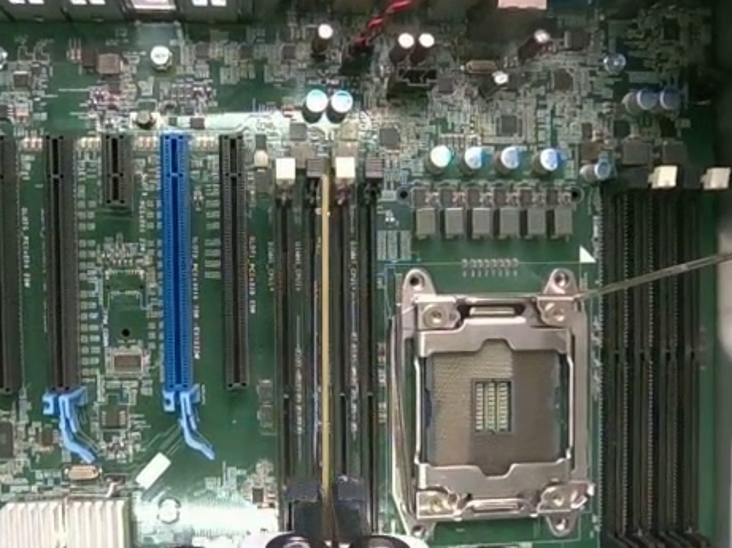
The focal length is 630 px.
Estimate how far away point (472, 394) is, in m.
0.233
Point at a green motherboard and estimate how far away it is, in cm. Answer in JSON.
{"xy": [135, 297], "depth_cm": 22.7}
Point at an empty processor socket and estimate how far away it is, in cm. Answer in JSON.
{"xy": [489, 401], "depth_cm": 23.4}
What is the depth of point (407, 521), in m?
0.233
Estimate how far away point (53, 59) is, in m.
0.223
